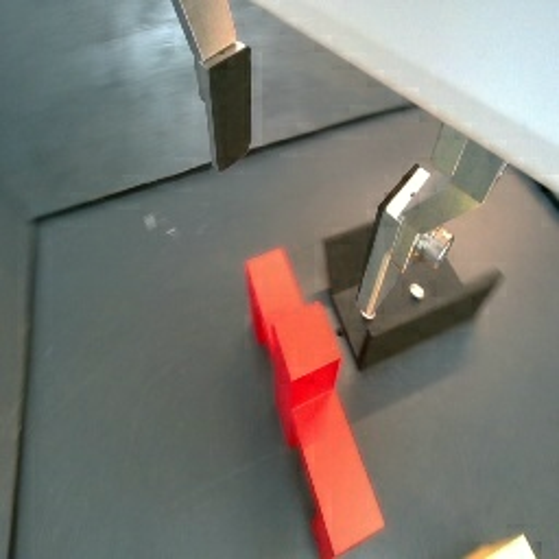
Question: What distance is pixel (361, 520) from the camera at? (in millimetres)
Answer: I'd say 183 mm.

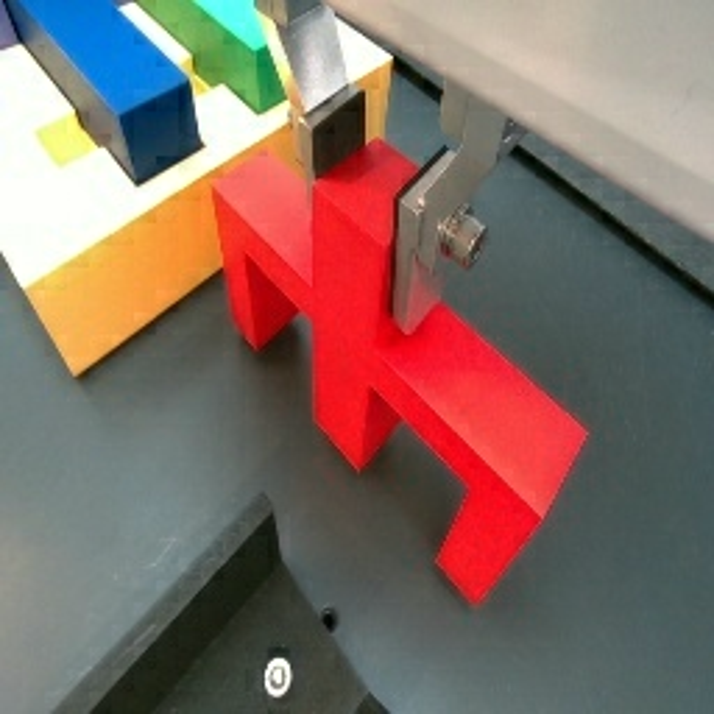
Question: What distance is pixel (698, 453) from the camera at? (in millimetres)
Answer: I'd say 225 mm.

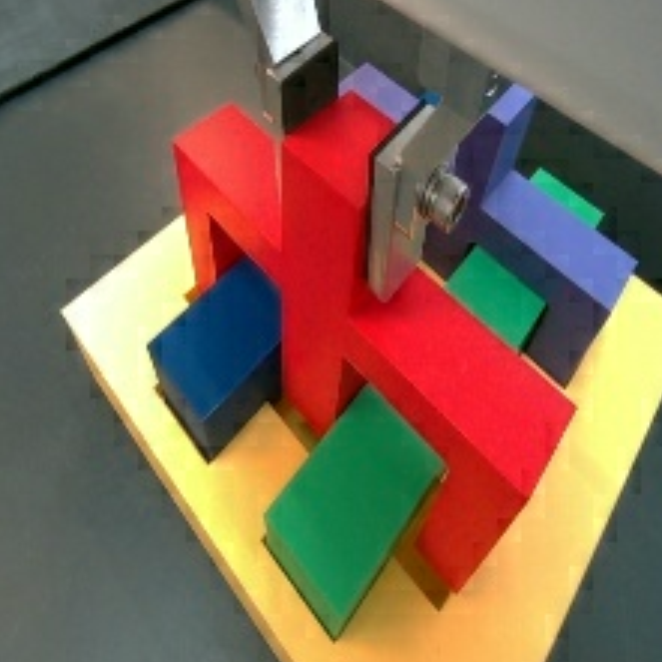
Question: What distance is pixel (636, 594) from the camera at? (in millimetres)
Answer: I'd say 237 mm.

